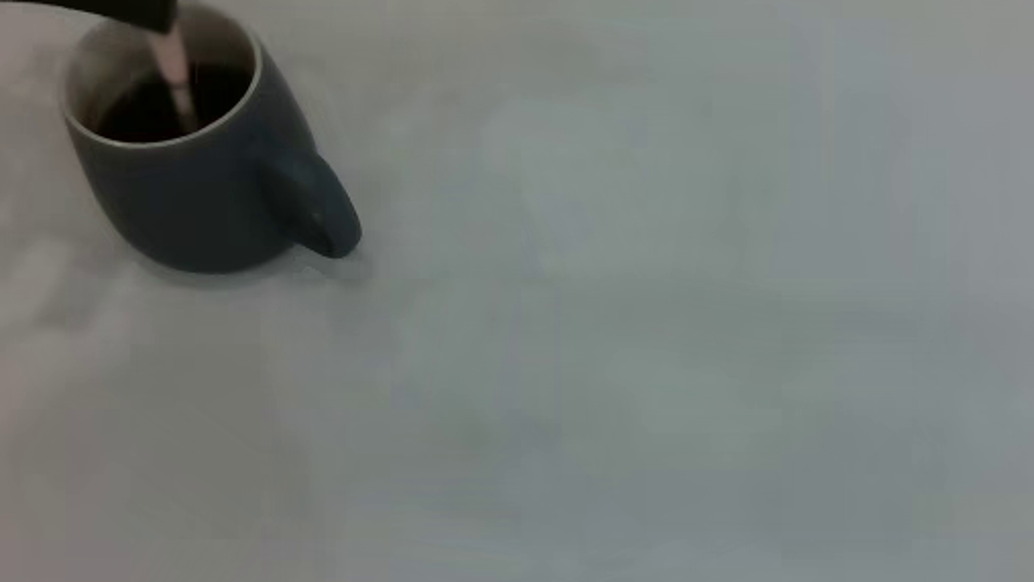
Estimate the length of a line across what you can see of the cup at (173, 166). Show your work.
Physical span: about 9.5 cm
Opposite edges: (103, 205), (294, 100)
Apparent span = sqrt((294 - 103)^2 + (205 - 100)^2) = 218 px
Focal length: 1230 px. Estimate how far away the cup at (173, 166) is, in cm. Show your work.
Depth = focal length * physical span / apparent span = 1230 * 9.5 / 218 = 53.6 cm
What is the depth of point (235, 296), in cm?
57.5
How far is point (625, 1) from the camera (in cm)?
66.9
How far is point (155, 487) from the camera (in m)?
0.53
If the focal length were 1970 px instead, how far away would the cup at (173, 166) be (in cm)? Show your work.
Depth = focal length * physical span / apparent span = 1970 * 9.5 / 218 = 85.8 cm
